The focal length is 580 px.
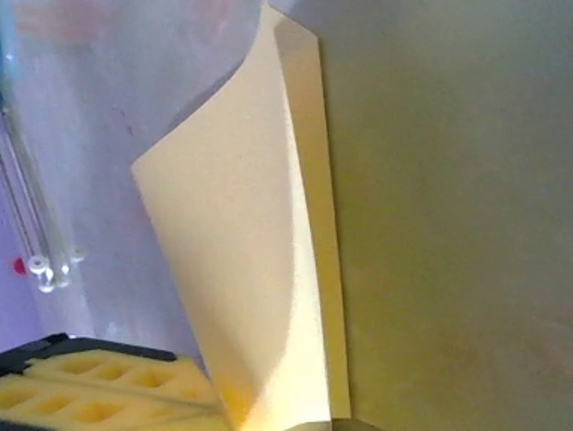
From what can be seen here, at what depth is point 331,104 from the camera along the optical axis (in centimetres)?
10.0

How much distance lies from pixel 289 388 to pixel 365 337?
27mm

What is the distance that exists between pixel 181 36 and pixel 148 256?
0.328ft

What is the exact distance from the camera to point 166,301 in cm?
21.5

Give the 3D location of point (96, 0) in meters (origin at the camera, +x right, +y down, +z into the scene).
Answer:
(-0.061, -0.069, 0.191)

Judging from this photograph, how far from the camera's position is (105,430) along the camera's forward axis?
0.124 metres

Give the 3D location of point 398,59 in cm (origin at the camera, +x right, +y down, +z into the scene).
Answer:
(1.6, -2.3, 8.3)

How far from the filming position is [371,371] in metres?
0.111

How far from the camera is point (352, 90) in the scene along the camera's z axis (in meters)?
0.094

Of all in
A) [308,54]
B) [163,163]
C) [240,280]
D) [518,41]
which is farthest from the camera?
[163,163]

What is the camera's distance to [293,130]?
0.334ft

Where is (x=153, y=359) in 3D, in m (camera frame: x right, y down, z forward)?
(-0.037, 0.040, 0.163)

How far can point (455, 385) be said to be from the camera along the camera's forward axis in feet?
0.299

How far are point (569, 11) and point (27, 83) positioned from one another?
1.072 feet

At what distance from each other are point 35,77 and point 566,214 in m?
0.302

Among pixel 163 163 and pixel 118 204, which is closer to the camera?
pixel 163 163

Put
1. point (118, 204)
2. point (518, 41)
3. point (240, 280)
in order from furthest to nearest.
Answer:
point (118, 204) → point (240, 280) → point (518, 41)

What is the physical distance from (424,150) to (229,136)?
0.052 meters

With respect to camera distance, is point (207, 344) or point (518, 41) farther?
point (207, 344)

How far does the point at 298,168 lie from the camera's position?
104 millimetres

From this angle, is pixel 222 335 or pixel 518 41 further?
pixel 222 335

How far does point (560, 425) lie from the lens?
0.075 m

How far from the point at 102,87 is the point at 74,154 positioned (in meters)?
0.077
